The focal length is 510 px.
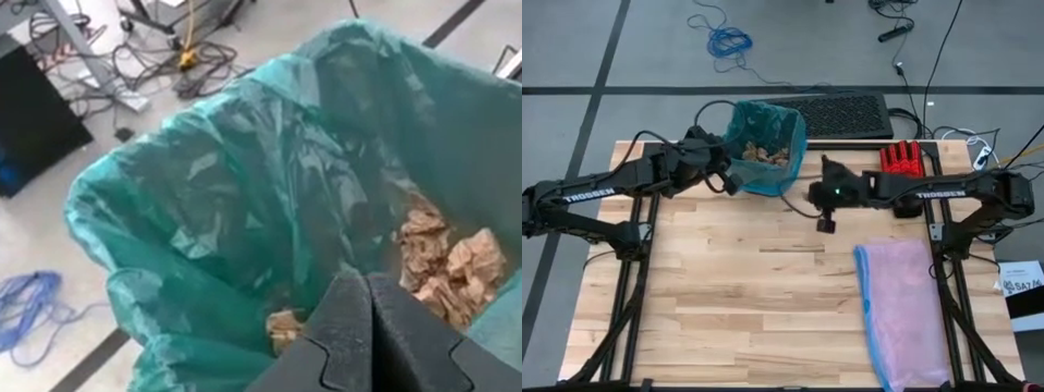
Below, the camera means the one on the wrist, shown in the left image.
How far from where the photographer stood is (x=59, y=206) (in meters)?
2.154

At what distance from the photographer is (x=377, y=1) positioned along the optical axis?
95.27 inches

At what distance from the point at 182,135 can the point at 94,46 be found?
2697mm

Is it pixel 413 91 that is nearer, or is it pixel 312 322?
pixel 312 322

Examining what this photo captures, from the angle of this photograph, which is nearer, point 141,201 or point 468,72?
point 468,72

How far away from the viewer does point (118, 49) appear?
109.59 inches

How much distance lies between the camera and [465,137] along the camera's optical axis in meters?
0.262

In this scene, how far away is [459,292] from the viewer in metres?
0.270

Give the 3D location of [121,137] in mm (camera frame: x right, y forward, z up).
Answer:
(-610, 2359, 259)

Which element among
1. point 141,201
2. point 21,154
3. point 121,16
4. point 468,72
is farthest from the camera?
point 121,16

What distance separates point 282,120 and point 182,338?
0.457ft

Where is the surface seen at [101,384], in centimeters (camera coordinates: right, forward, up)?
(-43.9, 145.2, -52.5)

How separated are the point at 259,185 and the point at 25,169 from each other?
2.236 meters

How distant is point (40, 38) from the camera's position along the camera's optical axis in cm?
249.2

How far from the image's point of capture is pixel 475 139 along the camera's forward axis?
25.7 cm

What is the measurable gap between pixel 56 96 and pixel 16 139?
23.8 cm

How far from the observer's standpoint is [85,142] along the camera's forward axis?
241.1 centimetres

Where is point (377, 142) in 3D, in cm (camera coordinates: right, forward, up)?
(7.3, 31.1, 3.4)

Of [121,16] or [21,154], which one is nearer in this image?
[21,154]

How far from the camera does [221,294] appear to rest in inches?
10.27

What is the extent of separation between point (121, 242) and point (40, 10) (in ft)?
7.739

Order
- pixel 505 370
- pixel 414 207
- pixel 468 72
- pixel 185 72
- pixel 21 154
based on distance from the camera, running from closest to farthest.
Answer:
pixel 505 370
pixel 468 72
pixel 414 207
pixel 21 154
pixel 185 72

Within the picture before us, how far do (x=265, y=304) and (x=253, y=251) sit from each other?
32 millimetres
